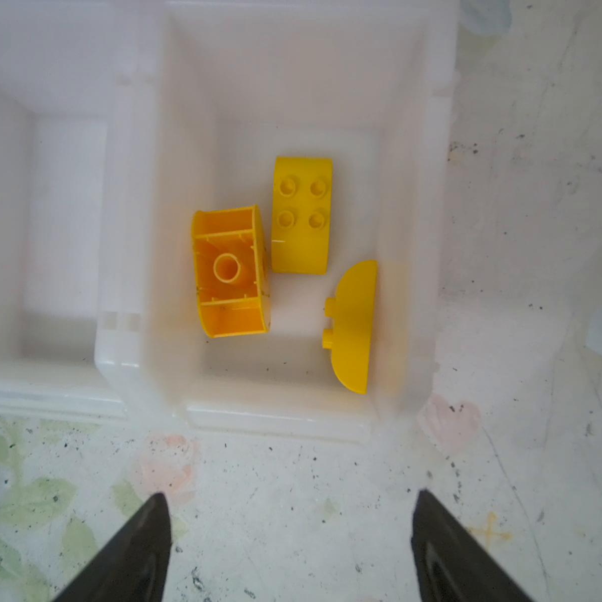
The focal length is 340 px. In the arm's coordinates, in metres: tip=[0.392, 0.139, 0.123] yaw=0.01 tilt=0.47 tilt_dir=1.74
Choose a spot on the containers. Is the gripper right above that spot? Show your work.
Containers: pixel (277, 417)
Where the gripper would land: (306, 421)
Offset right in the picture ≈ -0.015 m
Offset up in the picture ≈ 0.001 m
Picture right, in the arm's axes = (cos(yaw), sin(yaw)) = (cos(0.01), sin(0.01)) = (1.000, 0.010)
Picture up, in the arm's axes = (-sin(yaw), cos(yaw)) = (-0.010, 1.000)
Move = offset right · picture right + offset up · picture up = -0.015 · (1.000, 0.010) + 0.001 · (-0.010, 1.000) = (-0.015, 0.001) m
Target = tip + move = (0.392, 0.139) + (-0.015, 0.001) = (0.377, 0.140) m
Length of the move = √((-0.015)² + 0.001²) = 0.015 m
Lined up (within 0.02 m)? 0.015 < 0.02, so yes
